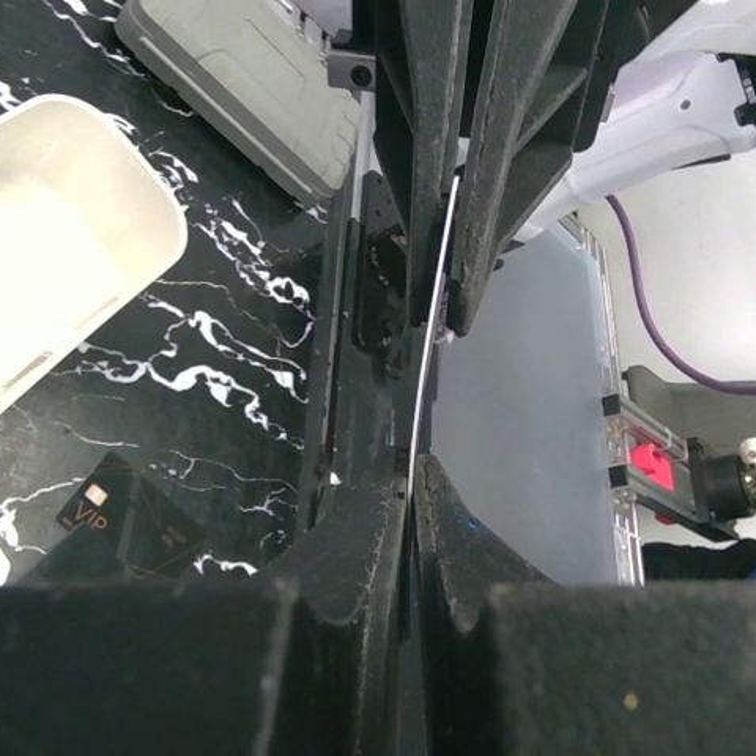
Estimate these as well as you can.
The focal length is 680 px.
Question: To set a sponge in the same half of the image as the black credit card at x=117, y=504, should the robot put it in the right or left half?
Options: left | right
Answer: left

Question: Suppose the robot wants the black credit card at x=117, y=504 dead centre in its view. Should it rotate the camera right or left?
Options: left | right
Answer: left

